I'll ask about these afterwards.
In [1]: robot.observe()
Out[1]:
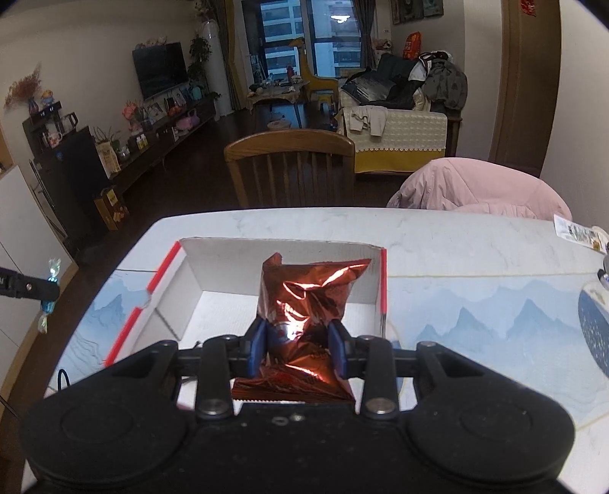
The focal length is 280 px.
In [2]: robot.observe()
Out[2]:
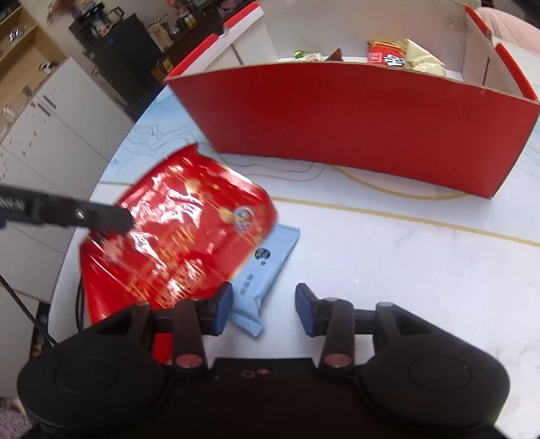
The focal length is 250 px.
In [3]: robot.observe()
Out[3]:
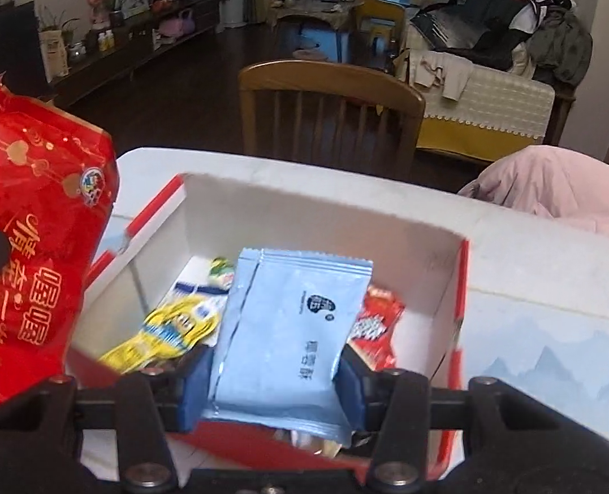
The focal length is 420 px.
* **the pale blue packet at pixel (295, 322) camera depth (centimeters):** 14
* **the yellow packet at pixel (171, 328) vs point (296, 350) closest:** point (296, 350)
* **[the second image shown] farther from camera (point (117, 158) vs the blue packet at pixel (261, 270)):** point (117, 158)
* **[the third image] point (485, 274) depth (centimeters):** 48
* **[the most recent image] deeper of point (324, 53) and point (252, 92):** point (324, 53)
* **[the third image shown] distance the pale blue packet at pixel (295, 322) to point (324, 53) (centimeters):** 371
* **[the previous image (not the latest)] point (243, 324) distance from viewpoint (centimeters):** 16
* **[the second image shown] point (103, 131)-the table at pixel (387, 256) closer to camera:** table at pixel (387, 256)
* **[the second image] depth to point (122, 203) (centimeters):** 16
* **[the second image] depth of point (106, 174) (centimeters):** 35
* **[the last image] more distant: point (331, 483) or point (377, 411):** point (377, 411)
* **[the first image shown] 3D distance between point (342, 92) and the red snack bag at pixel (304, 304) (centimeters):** 266
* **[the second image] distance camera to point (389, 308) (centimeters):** 8
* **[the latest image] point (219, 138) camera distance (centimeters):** 230
